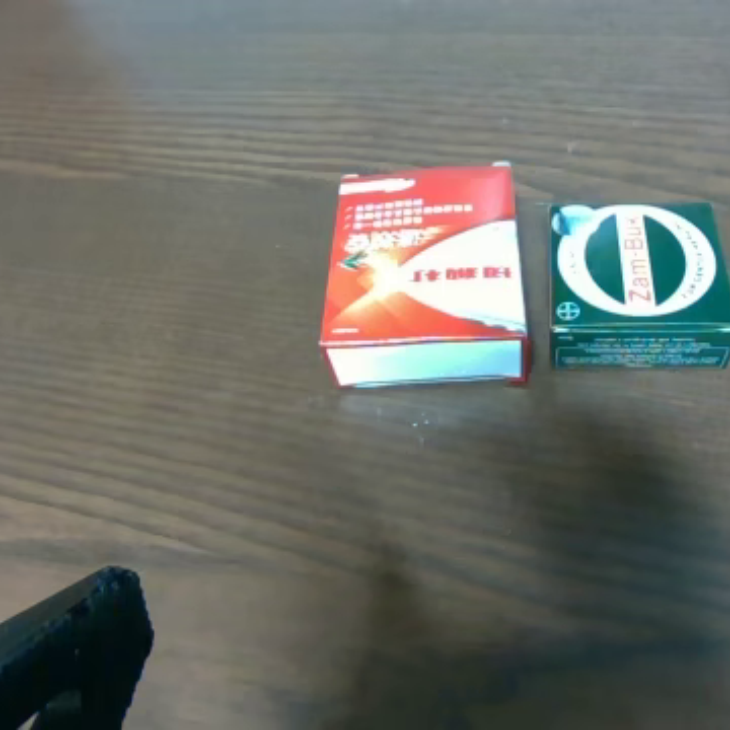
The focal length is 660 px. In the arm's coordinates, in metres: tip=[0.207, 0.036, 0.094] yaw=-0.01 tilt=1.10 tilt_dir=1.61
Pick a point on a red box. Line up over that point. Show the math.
Red box: at (426, 323)
Going straight down, the gripper lands at: (470, 718)
Gap right in the picture ~ -0.011 m
Gap up in the picture ~ 0.117 m
Picture right, in the arm's axes = (cos(yaw), sin(yaw)) = (cos(-0.01), sin(-0.01)) = (1.000, -0.010)
Picture up, in the arm's axes = (-sin(yaw), cos(yaw)) = (0.010, 1.000)
Move = gap right * picture right + gap up * picture up = -0.011 * (1.000, -0.010) + 0.117 * (0.010, 1.000) = (-0.010, 0.117) m
Goal = tip + move = (0.207, 0.036) + (-0.010, 0.117) = (0.197, 0.153) m
Length of the move = sqrt((-0.010)**2 + 0.117**2) = 0.117 m
Lined up to begin with (within 0.02 m)? 0.117 >= 0.02, so no
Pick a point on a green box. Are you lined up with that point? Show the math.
Green box: at (643, 301)
Going straight down, the gripper lands at: (470, 718)
Gap right in the picture ~ 0.064 m
Gap up in the picture ~ 0.125 m
Picture right, in the arm's axes = (cos(yaw), sin(yaw)) = (cos(-0.01), sin(-0.01)) = (1.000, -0.010)
Picture up, in the arm's axes = (-sin(yaw), cos(yaw)) = (0.010, 1.000)
Move = gap right * picture right + gap up * picture up = 0.064 * (1.000, -0.010) + 0.125 * (0.010, 1.000) = (0.065, 0.124) m
Goal = tip + move = (0.207, 0.036) + (0.065, 0.124) = (0.272, 0.160) m
Length of the move = sqrt(0.065**2 + 0.124**2) = 0.140 m
Lined up (within 0.02 m)? 0.140 >= 0.02, so no
